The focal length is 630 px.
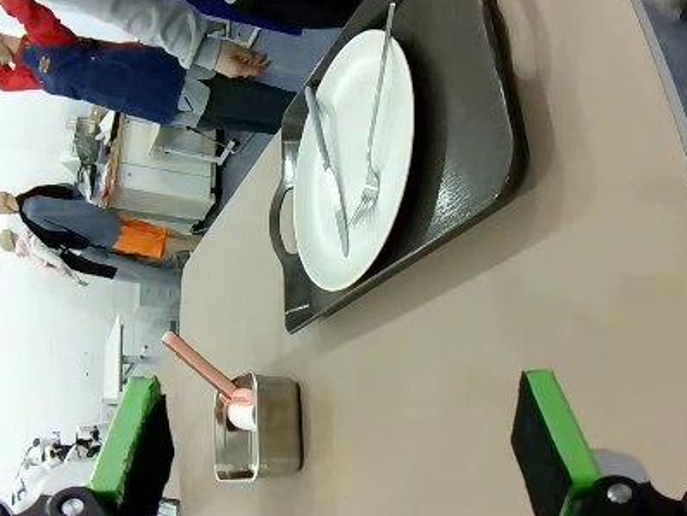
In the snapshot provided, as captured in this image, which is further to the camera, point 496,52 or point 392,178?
point 392,178

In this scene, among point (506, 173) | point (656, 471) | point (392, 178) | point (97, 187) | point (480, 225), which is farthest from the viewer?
point (97, 187)

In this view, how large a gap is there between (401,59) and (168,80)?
2162 mm

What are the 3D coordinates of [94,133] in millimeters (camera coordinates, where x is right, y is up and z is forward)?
(-1968, 960, 4598)

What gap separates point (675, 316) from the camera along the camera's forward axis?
285mm

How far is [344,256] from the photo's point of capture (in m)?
0.605

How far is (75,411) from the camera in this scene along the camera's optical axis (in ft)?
17.136

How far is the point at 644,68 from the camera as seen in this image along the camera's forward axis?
0.313 meters

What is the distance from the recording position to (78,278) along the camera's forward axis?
5.586m

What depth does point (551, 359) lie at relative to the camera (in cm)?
36.4

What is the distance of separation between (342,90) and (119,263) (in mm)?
4243

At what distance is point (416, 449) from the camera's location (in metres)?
0.482

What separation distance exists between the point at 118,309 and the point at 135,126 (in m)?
1.934

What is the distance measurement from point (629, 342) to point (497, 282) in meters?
0.120

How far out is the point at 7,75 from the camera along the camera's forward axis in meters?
2.284

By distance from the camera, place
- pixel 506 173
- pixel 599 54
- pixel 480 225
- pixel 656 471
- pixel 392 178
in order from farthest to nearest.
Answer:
pixel 392 178
pixel 480 225
pixel 506 173
pixel 599 54
pixel 656 471

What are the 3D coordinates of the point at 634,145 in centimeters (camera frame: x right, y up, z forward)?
(16.2, 6.1, 31.9)

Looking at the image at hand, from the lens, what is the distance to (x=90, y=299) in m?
5.591

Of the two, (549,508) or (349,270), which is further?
(349,270)

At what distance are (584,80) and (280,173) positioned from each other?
1.672 feet

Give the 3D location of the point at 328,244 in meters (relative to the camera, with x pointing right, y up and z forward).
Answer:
(-0.015, 0.014, 0.634)

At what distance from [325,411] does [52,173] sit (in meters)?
5.933

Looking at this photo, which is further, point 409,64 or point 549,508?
point 409,64
